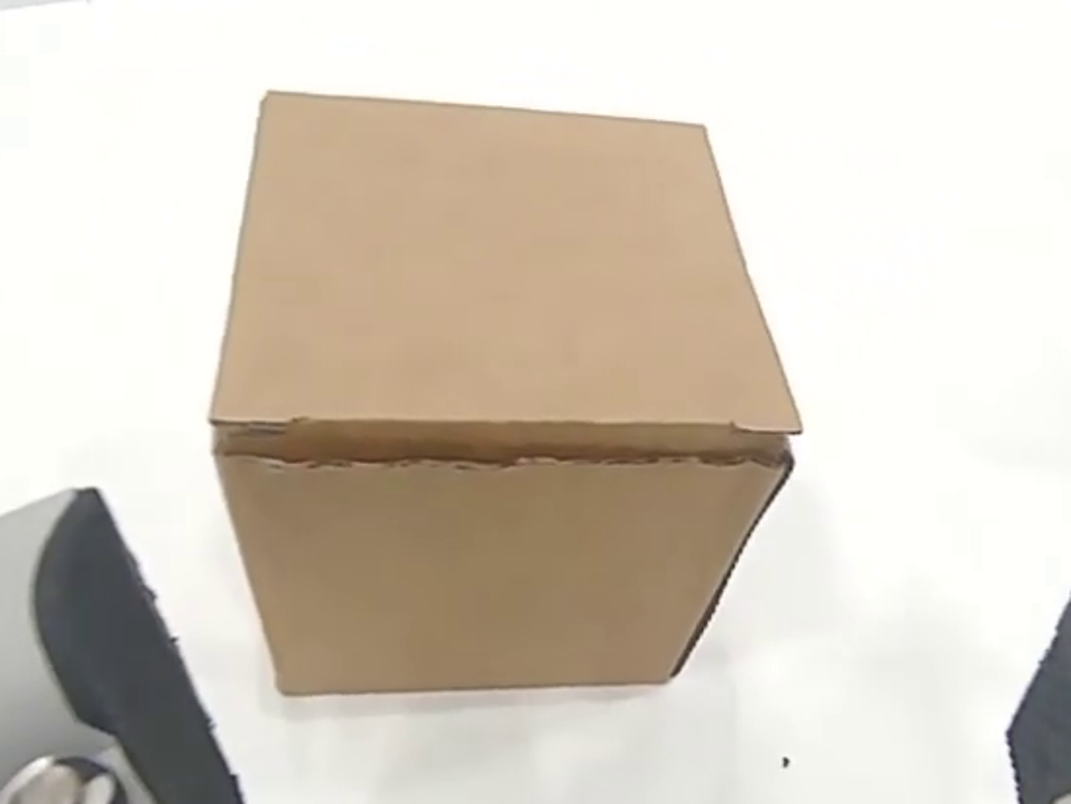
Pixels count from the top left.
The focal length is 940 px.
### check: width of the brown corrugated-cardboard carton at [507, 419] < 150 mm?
yep

